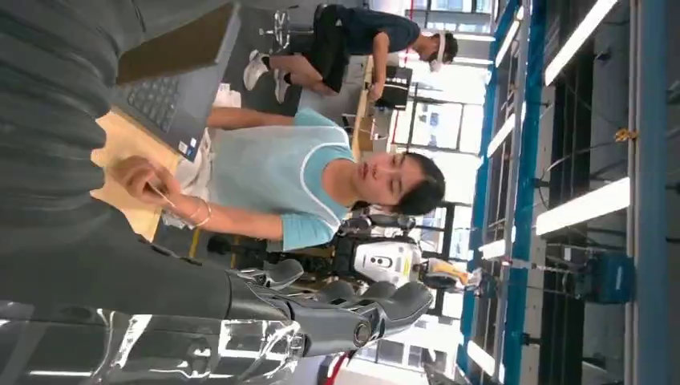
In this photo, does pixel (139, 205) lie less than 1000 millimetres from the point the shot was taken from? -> Yes.
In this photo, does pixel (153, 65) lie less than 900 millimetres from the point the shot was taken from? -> Yes.
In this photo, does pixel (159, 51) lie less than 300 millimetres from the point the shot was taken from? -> No.
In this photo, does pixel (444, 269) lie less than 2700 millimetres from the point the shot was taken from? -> Yes.
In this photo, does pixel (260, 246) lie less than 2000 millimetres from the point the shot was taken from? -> No.
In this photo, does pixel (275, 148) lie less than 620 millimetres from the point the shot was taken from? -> No.
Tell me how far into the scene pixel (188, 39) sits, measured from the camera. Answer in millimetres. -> Around 402 millimetres.
